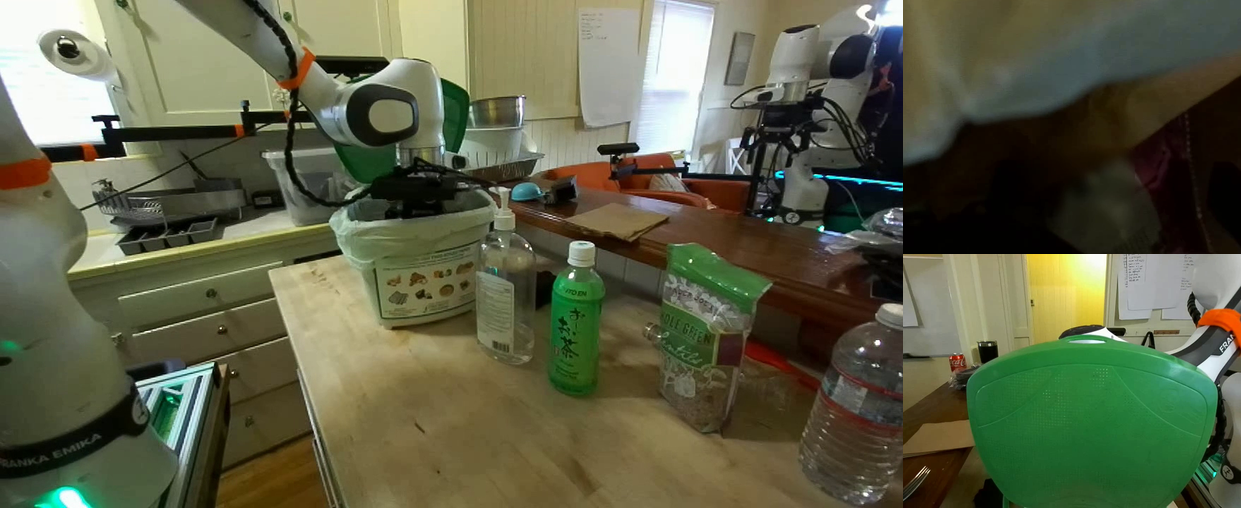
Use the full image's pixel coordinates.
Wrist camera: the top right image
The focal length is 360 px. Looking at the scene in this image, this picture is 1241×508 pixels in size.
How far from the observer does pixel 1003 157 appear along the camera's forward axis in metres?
0.151

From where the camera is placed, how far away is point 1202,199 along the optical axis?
0.168 metres

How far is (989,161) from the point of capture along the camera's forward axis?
6.03 inches

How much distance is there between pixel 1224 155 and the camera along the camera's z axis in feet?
0.570

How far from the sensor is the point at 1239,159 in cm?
17.4

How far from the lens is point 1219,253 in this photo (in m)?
0.168
